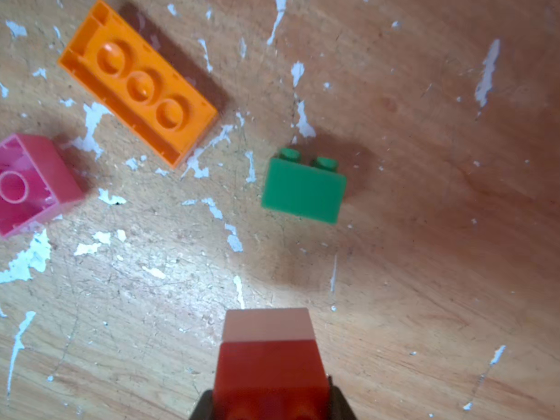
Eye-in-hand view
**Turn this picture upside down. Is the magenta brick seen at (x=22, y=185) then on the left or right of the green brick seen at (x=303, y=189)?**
right

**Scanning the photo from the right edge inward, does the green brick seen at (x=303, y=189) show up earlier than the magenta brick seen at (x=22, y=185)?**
yes

